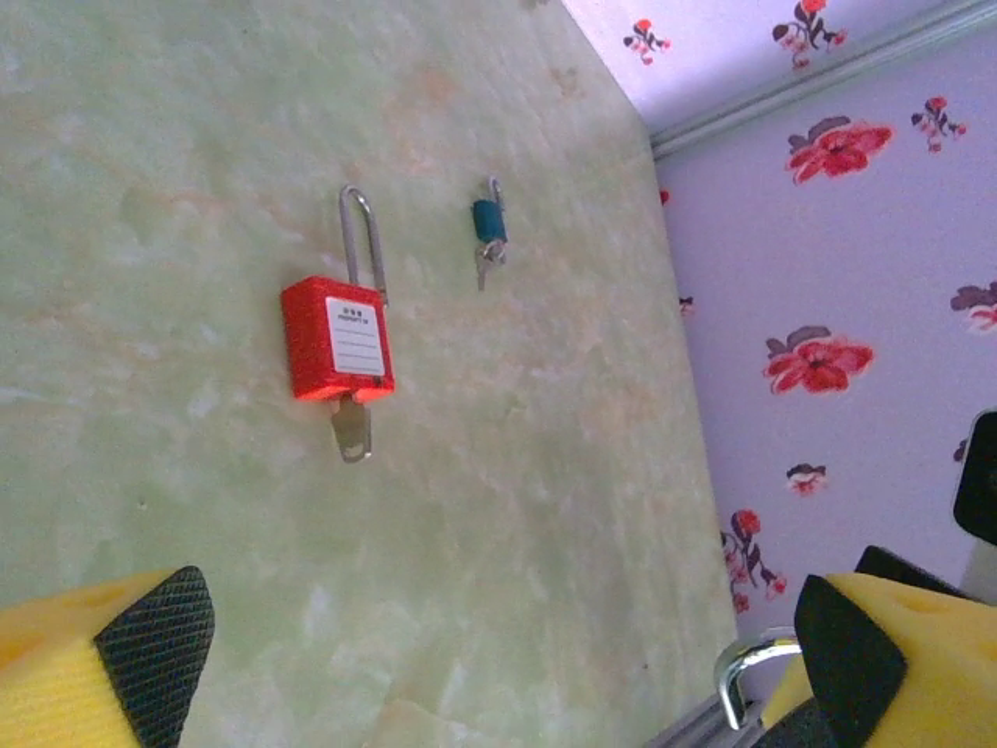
If the lock at column 337, row 337 were spun around to face directly away from the blue-headed key at column 489, row 231, which side of the picture would it be facing, left or right? Format: JSON
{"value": "left"}
Suppose a gust pushed the lock at column 337, row 337 rightward in the camera's view. Would that bring it nearer to the blue-headed key at column 489, row 231 side to side? Format: JSON
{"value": "yes"}
Turning the photo 90 degrees so its left edge becomes the bottom, would the metal key at column 352, row 429 be below or above the gripper? Format: JSON
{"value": "below"}
Compared with the blue-headed key at column 489, row 231, does the metal key at column 352, row 429 need the focus ring turned more toward minimum focus? Format: JSON
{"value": "yes"}
